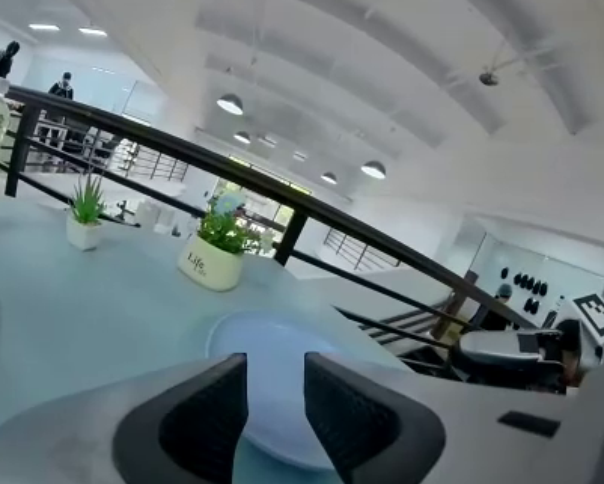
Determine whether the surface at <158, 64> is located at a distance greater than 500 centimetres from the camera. No
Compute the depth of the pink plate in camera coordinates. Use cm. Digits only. Pink plate not visible
